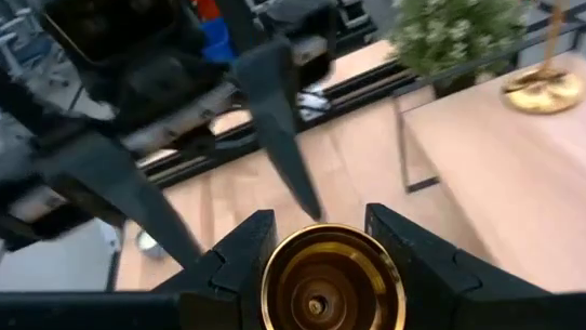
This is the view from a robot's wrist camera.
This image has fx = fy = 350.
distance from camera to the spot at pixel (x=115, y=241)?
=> 63.2 cm
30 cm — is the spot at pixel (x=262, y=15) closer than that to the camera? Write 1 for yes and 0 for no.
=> 1
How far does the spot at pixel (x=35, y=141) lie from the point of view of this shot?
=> 14.2 cm
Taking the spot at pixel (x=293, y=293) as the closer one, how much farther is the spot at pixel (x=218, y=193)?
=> 55.6 cm
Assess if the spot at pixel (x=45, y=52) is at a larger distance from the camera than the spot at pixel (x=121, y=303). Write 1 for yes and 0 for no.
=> 1
